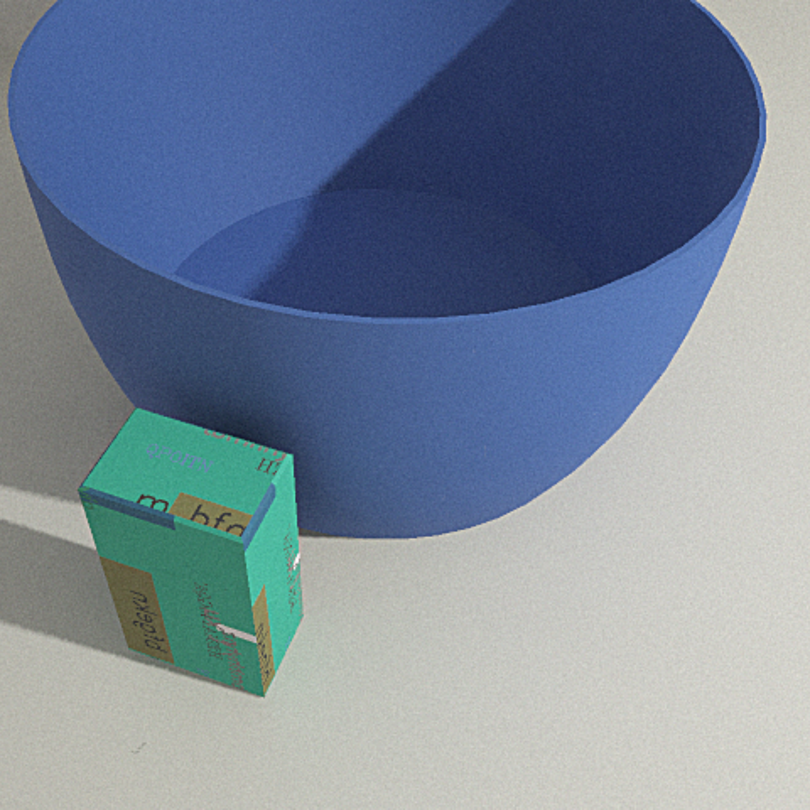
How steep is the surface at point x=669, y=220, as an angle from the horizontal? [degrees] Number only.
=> 78
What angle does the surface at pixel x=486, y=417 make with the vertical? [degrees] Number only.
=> 5
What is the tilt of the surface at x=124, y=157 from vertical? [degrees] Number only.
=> 10
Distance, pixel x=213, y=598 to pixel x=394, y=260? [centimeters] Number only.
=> 15
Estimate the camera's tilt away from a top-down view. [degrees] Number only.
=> 41
